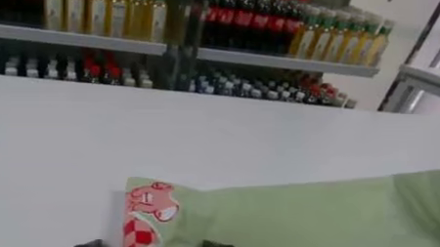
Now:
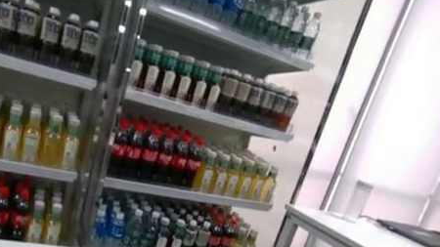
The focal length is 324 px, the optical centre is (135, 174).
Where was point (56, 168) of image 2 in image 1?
[144, 40]
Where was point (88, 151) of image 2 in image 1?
[178, 19]
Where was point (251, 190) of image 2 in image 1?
[356, 53]
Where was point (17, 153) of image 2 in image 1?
[104, 27]
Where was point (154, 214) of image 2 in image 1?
[245, 86]
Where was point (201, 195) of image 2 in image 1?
[298, 62]
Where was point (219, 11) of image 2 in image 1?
out of view
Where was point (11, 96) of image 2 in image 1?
out of view
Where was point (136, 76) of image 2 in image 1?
out of view
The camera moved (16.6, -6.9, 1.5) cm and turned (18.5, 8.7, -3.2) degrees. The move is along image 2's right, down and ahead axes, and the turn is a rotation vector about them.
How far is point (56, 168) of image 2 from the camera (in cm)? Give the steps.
Match in image 1: (144, 40)
Lens distortion: small
With the camera's turn undone = (144, 40) rotated by (-18.5, -8.7, 3.2) degrees = (100, 151)
Disparity in x = 100 - 56 = 44 px
Pixels from centre = 100 - 135 = -35 px
Depth = (focal length * move right - pixels from centre * move ahead) / disparity = (324 * 16.6 - (-35) * 1.5) / 44 = (5378.4 - (-52.5)) / 44 = 5430.9 / 44 = 123.4 cm
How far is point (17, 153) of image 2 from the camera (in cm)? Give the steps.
Match in image 1: (104, 27)
Lens distortion: small
With the camera's turn undone = (104, 27) rotated by (-18.5, -8.7, 3.2) degrees = (63, 136)
Disparity in x = 63 - 17 = 46 px
Pixels from centre = 63 - 135 = -72 px
Depth = (focal length * move right - pixels from centre * move ahead) / disparity = (324 * 16.6 - (-72) * 1.5) / 46 = (5378.4 - (-108)) / 46 = 5486.4 / 46 = 119.3 cm
